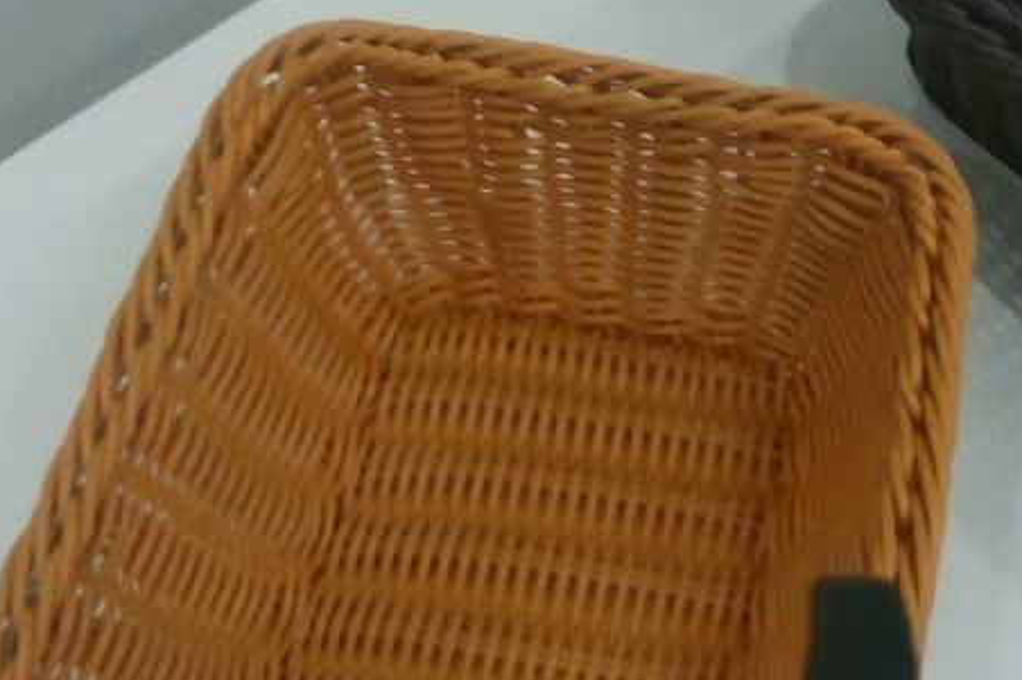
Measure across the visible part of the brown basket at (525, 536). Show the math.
Actual size ≈ 20.1 cm
Edges: (55, 459), (948, 459)
Size in the image = 948 - 55 = 893 px
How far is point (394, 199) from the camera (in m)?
0.39
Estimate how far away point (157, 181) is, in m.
0.44
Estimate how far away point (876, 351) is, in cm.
35.3
